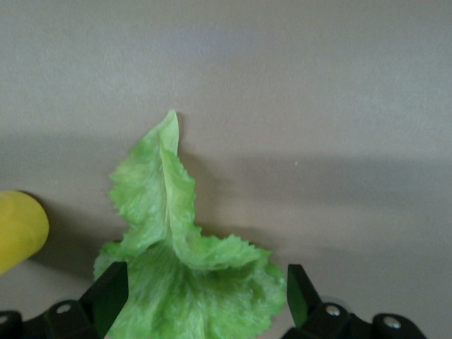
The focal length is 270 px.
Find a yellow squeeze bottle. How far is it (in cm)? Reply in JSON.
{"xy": [24, 222], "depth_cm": 16.4}
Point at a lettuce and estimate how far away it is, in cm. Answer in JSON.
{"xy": [198, 286], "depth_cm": 18.3}
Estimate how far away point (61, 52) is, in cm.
16.7
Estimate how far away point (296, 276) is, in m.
0.13
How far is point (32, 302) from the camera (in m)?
0.20
